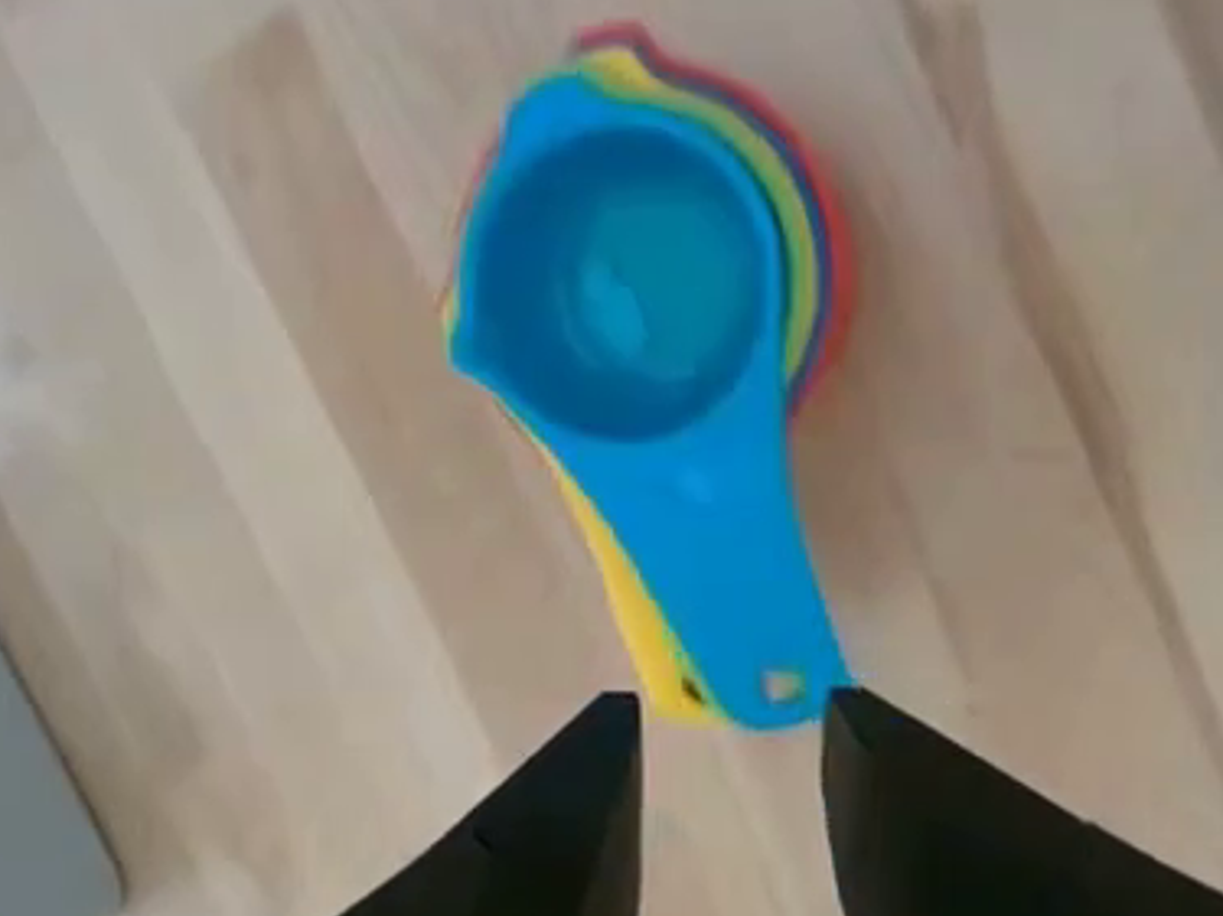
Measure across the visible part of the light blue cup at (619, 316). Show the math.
Physical span ≈ 10.8 cm
Edge pixels: (584, 83), (666, 621)
Apparent span = √((666 - 584)² + (621 - 83)²) = 544 px
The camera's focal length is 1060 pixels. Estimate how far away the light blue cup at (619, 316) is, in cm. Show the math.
Distance from the camera = focal length × physical span / apparent span = 1060 × 10.8 / 544 = 21.0 cm
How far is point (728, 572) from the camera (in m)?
0.215
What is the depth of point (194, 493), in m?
0.339
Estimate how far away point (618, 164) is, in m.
0.205
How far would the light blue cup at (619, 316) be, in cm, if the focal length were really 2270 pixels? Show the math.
Distance from the camera = focal length × physical span / apparent span = 2270 × 10.8 / 544 = 45.1 cm
